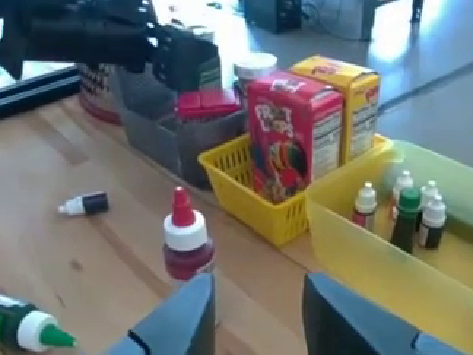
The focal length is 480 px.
1. If the tiny bottle located at (364, 208) were slid sideways to the farther side edge of the photo, which edge would it reach, right or left?
Left.
2. To tow the red bottle located at (189, 244) over to the tiny bottle located at (364, 208), which way should the robot drag it, left or right?
Right.
